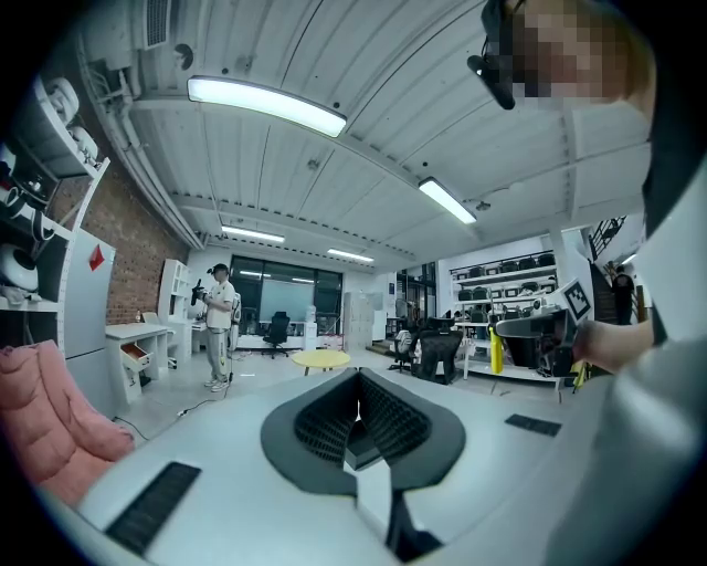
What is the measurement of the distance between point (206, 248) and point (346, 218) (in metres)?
3.955

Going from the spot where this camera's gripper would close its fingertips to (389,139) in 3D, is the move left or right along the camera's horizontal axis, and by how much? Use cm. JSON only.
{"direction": "right", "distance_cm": 32.8}

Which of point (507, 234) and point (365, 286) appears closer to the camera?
point (507, 234)

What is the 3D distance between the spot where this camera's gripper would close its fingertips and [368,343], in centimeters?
549.9

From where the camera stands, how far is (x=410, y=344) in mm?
2890

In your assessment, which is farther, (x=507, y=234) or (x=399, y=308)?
(x=399, y=308)

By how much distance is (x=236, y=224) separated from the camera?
10.375ft

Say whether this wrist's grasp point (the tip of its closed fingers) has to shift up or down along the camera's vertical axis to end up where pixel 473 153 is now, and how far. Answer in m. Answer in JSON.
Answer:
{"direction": "up", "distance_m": 1.526}

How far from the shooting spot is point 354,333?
5054 millimetres

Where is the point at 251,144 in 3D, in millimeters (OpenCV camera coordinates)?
(-1188, -1578, 1356)

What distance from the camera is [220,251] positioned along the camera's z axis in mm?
3827

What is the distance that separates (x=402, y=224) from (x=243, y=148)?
285.1 cm

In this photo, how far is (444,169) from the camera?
5.535 ft

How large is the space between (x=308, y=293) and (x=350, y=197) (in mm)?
3491

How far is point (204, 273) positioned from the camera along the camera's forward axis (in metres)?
3.535

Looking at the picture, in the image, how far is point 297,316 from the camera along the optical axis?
4866 millimetres

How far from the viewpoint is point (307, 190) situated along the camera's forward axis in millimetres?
2259

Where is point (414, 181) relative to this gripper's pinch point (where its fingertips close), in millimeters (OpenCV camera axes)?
(709, -1335, 1720)

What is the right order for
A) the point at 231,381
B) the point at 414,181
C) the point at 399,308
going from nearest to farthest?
the point at 414,181 < the point at 231,381 < the point at 399,308

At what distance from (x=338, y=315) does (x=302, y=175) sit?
422.1cm

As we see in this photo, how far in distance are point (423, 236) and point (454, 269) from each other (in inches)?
105.30

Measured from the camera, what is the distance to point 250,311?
4240mm

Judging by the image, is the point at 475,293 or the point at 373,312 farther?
the point at 373,312

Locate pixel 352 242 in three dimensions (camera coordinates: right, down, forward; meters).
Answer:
(-0.095, -0.939, 3.665)

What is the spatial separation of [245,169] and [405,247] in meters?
3.756

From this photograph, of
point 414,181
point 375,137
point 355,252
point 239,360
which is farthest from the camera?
point 355,252

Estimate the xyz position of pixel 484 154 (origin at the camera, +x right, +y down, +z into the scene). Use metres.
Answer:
(1.434, -1.473, 1.319)
